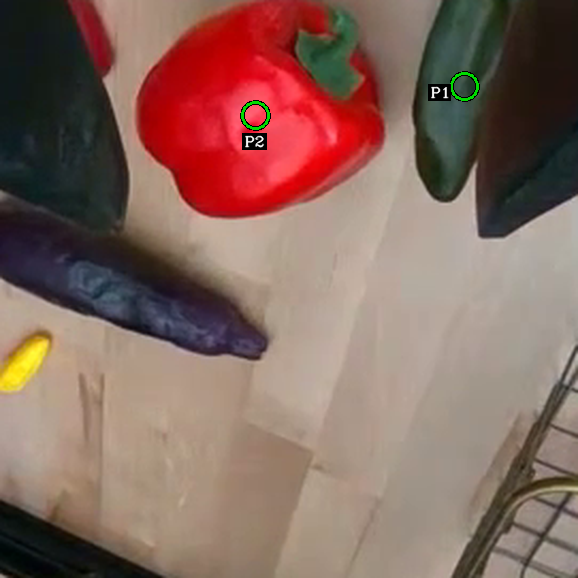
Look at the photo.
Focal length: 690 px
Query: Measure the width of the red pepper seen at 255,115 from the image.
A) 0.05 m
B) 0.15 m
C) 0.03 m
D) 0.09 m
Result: D
